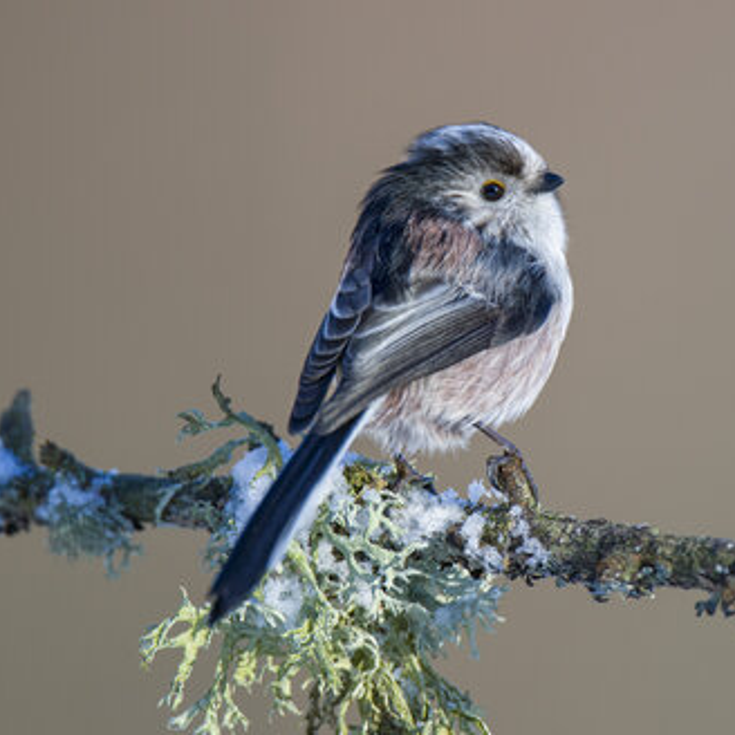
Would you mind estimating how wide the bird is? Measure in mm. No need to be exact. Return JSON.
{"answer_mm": 48}
